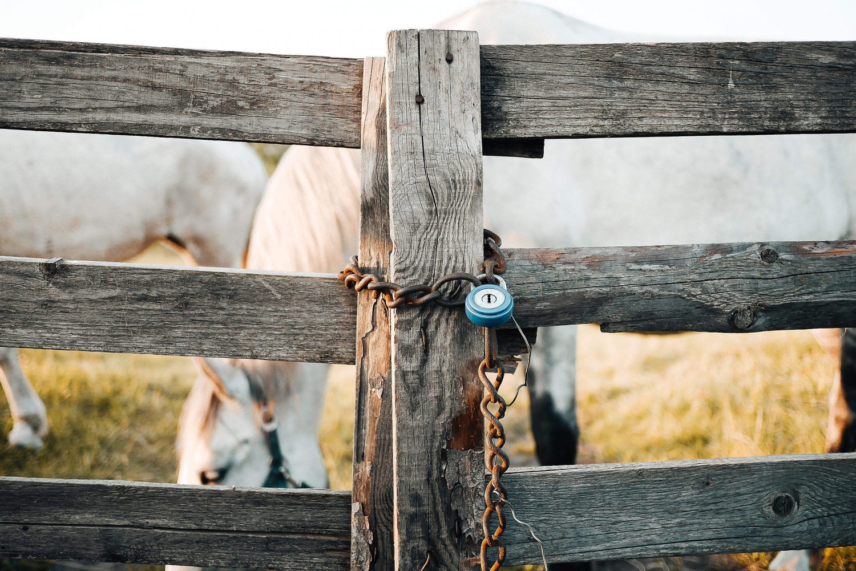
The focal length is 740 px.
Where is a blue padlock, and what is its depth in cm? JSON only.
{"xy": [489, 305], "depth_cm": 78.6}
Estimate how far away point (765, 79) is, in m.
0.92
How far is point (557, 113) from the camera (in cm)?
89.4
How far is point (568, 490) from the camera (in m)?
0.92
